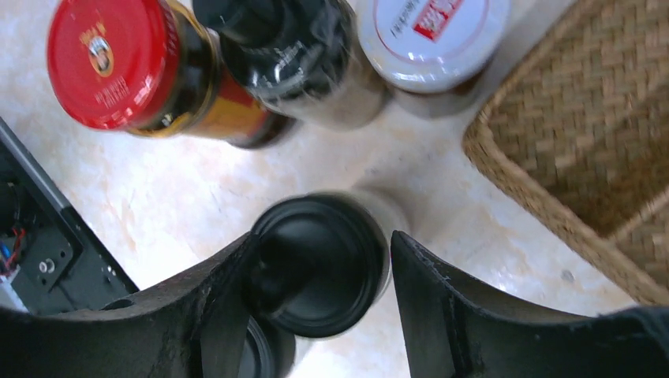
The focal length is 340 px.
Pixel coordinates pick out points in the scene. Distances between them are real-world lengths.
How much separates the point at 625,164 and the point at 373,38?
0.552 feet

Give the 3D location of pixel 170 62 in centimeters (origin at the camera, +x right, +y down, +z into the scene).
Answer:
(-6.5, -5.1, 13.4)

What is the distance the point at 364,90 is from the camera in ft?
0.623

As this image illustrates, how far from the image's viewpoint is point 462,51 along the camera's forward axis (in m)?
0.132

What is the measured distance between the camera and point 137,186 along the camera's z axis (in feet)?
1.019

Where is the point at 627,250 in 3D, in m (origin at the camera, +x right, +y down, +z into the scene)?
(0.172, 0.035, 0.198)

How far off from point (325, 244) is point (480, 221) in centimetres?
13.7

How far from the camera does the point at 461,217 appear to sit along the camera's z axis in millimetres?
227

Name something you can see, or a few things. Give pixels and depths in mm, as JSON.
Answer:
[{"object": "black-capped jar", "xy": [319, 264], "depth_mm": 128}]

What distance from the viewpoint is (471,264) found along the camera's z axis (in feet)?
0.742

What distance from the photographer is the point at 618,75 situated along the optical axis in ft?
0.642

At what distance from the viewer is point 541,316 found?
0.060m

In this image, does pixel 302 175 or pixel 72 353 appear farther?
pixel 302 175

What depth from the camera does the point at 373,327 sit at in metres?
0.249

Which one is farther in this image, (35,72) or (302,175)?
(35,72)

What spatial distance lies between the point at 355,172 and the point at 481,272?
0.109m

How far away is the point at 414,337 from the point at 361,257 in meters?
0.033

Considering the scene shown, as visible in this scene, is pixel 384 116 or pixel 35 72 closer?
pixel 384 116
